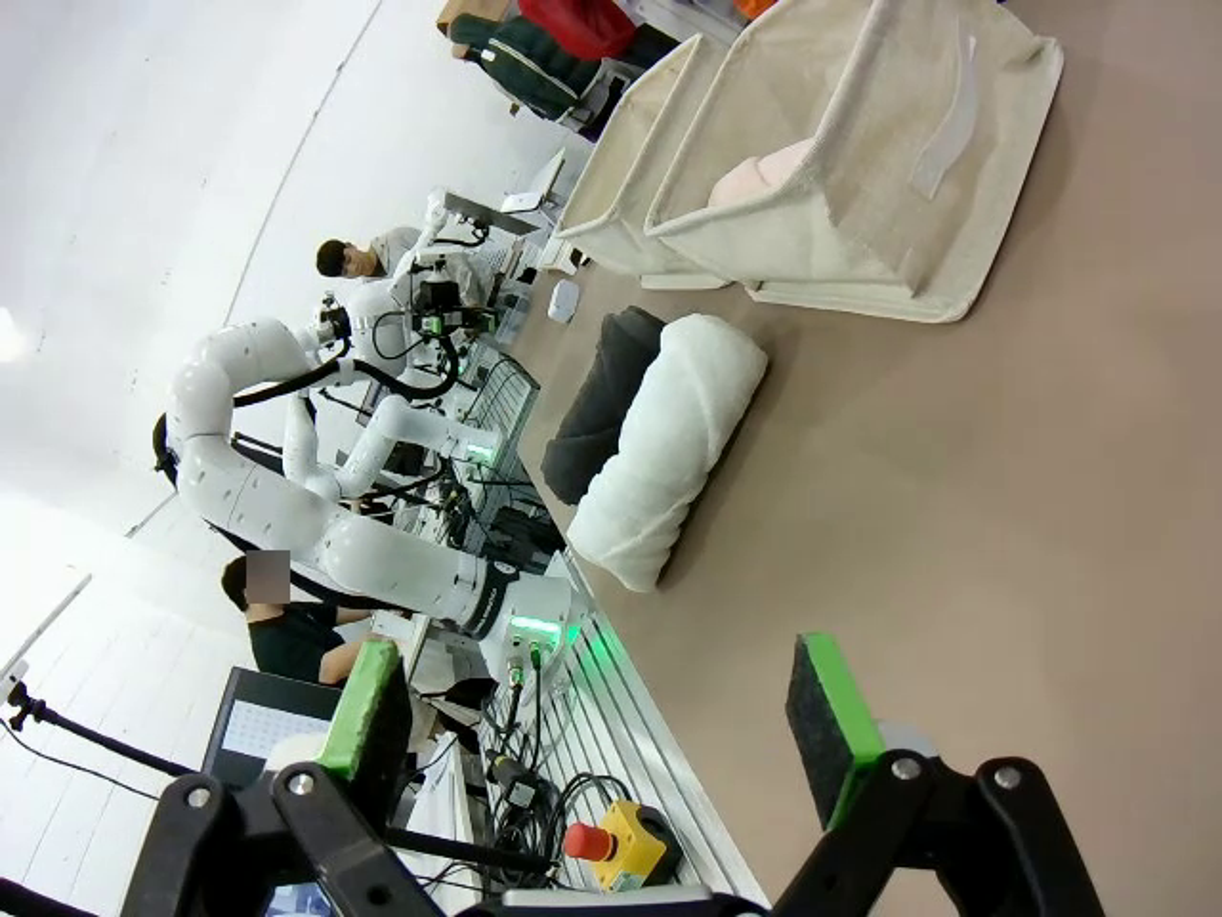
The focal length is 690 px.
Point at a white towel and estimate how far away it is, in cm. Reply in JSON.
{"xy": [701, 381], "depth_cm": 49.3}
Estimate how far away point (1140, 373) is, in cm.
23.3
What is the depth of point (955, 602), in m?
0.293
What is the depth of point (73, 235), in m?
3.484
